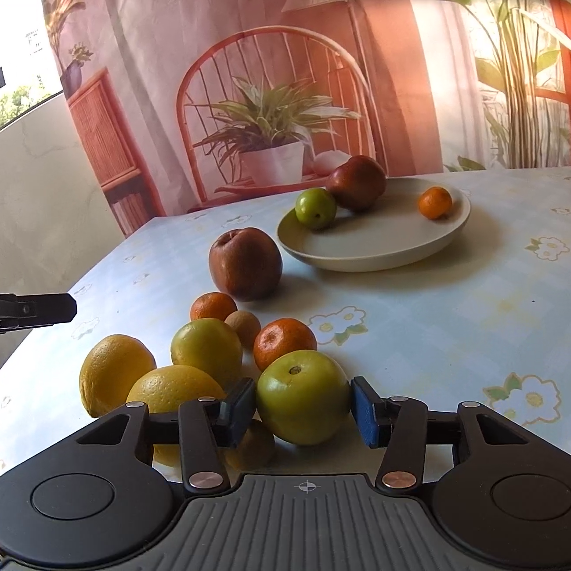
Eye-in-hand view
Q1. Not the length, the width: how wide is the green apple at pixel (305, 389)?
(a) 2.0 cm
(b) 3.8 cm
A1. b

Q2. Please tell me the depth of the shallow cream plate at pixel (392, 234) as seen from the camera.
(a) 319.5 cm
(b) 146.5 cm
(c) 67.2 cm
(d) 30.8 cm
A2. d

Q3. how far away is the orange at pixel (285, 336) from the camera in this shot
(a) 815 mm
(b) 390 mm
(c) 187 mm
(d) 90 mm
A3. c

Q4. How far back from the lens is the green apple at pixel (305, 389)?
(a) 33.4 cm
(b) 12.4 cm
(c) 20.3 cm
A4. b

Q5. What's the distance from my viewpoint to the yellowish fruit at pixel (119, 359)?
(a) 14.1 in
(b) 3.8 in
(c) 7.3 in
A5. c

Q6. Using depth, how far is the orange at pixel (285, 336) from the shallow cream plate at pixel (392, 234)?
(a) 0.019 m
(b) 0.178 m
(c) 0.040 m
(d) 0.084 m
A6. b

